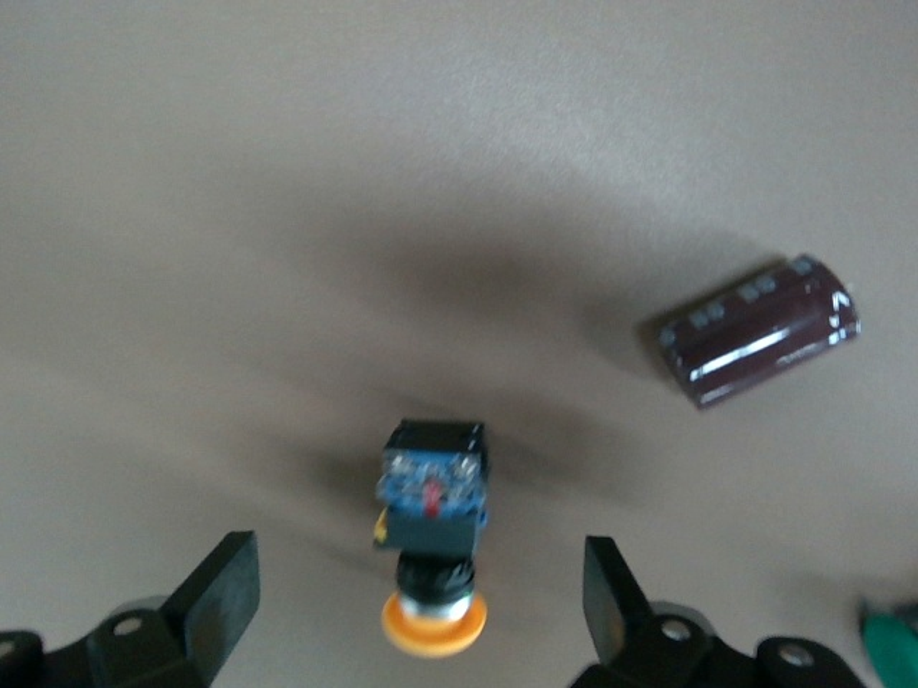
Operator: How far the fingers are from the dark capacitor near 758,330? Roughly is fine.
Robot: around 12 cm
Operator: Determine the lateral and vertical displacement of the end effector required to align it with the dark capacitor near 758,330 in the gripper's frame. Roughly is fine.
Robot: right: 10 cm, then up: 6 cm
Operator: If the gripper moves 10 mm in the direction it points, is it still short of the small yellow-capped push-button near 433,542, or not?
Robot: yes
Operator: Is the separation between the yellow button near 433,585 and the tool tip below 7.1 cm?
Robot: yes
